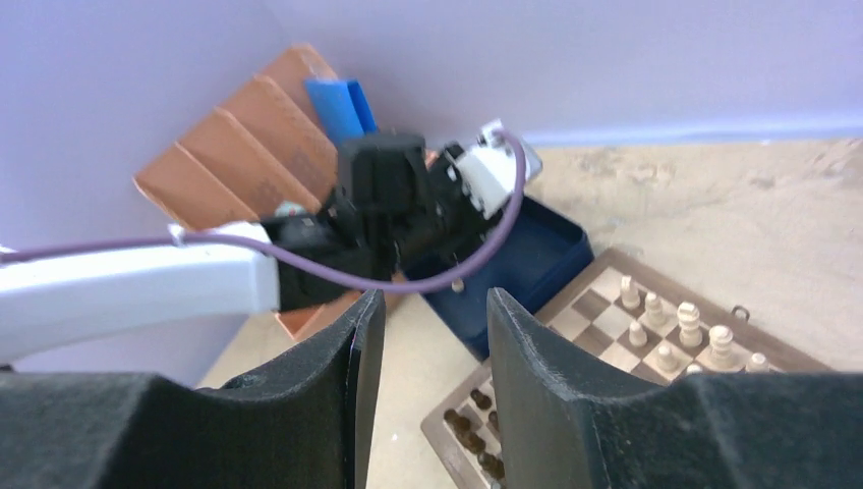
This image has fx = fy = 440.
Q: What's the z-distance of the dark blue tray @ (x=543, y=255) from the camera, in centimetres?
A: 56.0 centimeters
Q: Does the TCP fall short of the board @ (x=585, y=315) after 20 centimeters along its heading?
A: no
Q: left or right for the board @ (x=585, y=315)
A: right
